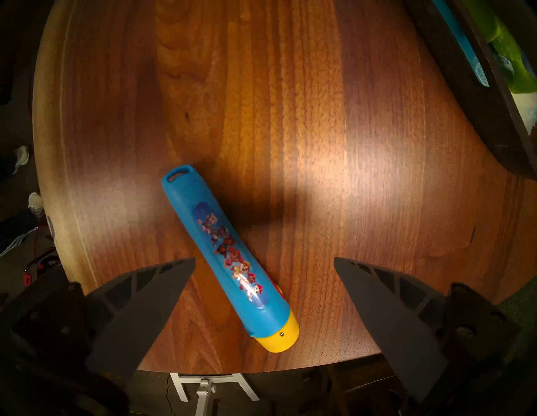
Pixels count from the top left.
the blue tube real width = 27 millimetres
